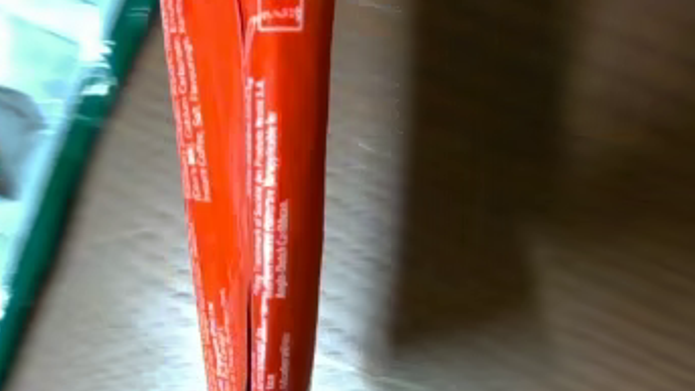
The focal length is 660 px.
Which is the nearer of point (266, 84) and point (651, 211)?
point (266, 84)

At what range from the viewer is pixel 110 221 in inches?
5.80

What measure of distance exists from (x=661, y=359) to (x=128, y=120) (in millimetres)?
116

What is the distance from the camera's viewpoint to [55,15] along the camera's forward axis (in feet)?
0.411

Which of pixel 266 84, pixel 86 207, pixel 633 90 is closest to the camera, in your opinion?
pixel 266 84

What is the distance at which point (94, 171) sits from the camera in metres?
0.147

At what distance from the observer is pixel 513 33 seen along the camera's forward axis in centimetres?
12.3

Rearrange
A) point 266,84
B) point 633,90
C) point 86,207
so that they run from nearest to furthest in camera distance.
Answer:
point 266,84, point 633,90, point 86,207

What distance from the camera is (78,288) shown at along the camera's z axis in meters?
0.152

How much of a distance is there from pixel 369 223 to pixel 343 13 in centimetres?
4.1

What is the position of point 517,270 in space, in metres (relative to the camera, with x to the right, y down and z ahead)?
(0.031, 0.014, 0.129)

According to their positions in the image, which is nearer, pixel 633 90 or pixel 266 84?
pixel 266 84

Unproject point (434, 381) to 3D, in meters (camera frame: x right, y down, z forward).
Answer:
(0.017, 0.038, 0.135)

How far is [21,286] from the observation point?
0.146m

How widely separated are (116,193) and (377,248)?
0.200 feet

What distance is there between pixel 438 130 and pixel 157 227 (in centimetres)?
6.5

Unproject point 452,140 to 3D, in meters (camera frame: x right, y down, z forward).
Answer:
(0.019, -0.010, 0.128)

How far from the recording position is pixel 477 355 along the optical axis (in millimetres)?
132

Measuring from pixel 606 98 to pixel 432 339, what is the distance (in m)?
0.054

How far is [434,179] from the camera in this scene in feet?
0.425

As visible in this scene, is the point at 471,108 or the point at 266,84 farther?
the point at 471,108

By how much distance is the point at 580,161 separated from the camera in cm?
12.4
